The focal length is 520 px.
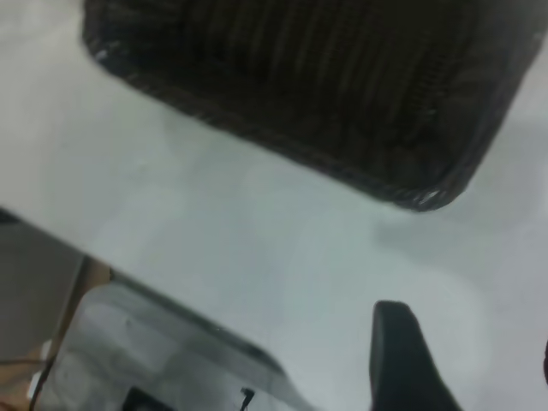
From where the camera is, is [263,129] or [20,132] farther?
[20,132]

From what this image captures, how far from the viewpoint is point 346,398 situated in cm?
46.8

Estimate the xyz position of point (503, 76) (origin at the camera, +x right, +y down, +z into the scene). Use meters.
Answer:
(0.143, -0.082, 0.322)

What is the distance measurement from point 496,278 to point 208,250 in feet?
0.821

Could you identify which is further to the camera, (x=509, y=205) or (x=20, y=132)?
(x=20, y=132)

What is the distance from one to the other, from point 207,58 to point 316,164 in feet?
0.577

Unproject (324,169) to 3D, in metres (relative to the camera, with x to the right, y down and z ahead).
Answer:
(0.038, -0.028, 0.358)

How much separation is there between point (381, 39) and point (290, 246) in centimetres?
19.1

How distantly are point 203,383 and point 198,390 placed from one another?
0.046 feet

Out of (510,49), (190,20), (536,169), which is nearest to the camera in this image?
(510,49)

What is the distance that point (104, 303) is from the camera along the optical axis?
0.858 meters

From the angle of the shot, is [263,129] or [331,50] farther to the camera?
[331,50]

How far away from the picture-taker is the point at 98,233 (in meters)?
0.517

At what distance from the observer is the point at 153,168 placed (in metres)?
0.496

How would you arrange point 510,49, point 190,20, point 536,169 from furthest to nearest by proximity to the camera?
point 190,20
point 536,169
point 510,49

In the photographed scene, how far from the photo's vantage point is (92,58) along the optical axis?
0.398 metres

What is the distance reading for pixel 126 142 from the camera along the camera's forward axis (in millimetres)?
501

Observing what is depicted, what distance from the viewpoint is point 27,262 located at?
1.150 m

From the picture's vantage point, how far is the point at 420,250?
0.441m

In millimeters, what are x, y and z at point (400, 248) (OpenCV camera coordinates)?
(112, 33, 445)

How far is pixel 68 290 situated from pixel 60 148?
2.895 feet

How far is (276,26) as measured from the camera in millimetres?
452

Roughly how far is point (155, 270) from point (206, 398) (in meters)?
0.398
